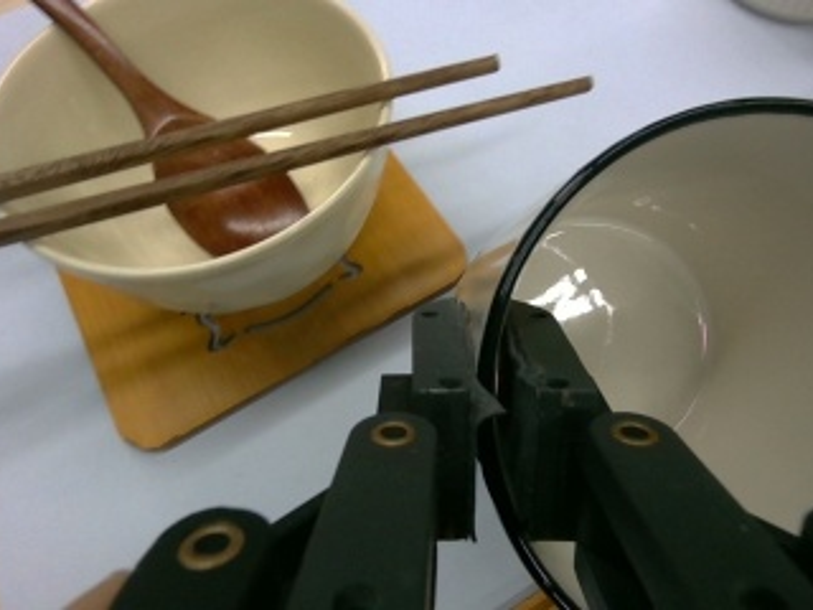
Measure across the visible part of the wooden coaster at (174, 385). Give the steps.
Real size: about 14.1 cm
Opposite edges: (96, 367), (454, 235)
Size in the image = sqrt((454 - 96)^2 + (367 - 235)^2) = 382 px
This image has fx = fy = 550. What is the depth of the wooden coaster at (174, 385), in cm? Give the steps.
Depth = focal length * real size / size in the image = 550 * 14.1 / 382 = 20.3 cm
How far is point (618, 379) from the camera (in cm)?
17.0
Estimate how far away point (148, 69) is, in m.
0.200
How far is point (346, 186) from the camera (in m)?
0.148
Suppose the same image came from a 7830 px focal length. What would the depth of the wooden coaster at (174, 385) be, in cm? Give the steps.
Depth = focal length * real size / size in the image = 7830 * 14.1 / 382 = 289.0 cm
